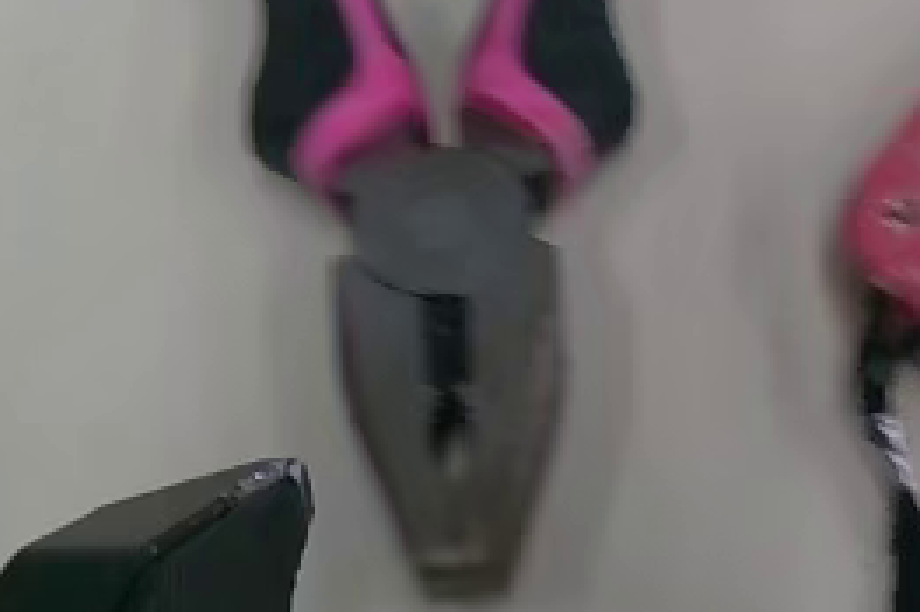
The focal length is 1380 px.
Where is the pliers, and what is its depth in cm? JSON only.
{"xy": [449, 340], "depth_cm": 15.2}
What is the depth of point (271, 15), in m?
0.173
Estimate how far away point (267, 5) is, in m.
0.174
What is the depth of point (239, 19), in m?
0.192
